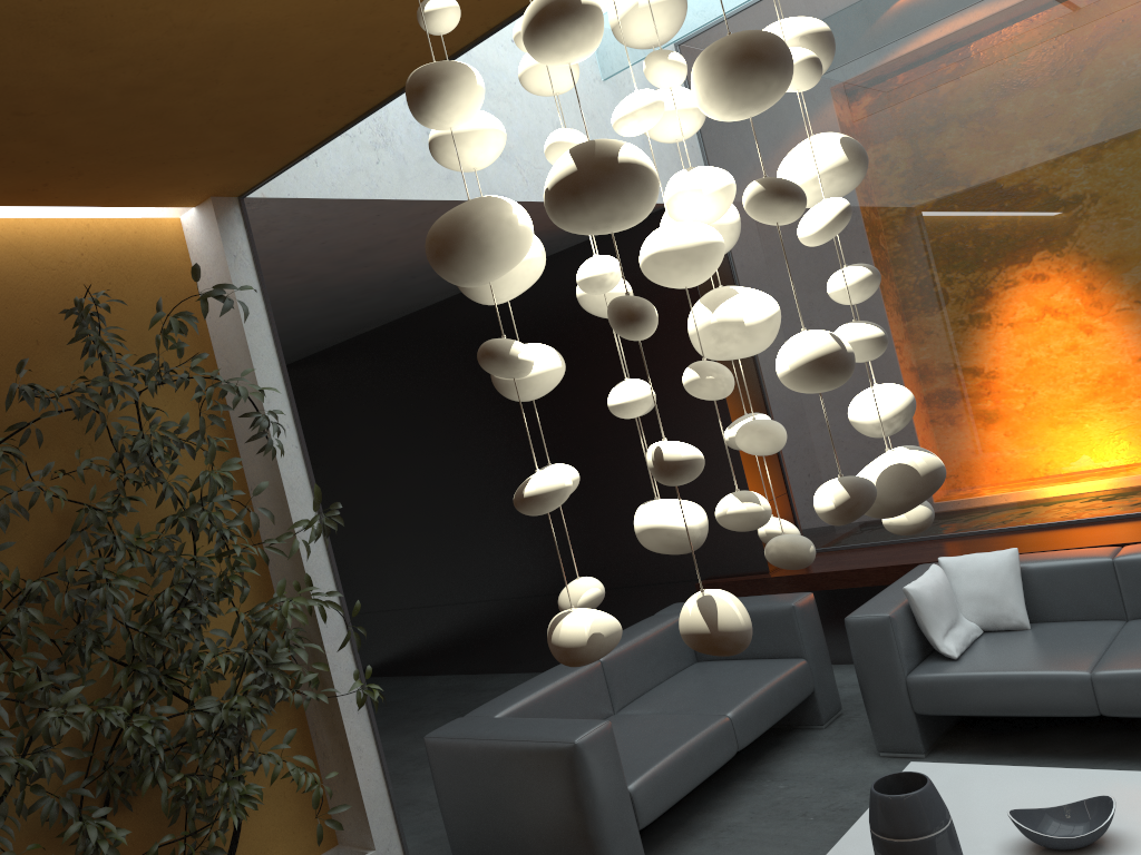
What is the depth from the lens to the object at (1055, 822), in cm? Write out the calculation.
Edges: (1010, 819), (1114, 802)
Real size parallel to the image plane ≈ 33.0 cm
Size in the image = √((1114 - 1010)² + (819 - 802)²) = 105 px
Focal length ≈ 990 px
Depth = focal length · real size / size in the image = 990 · 33.0 / 105 = 311.1 cm
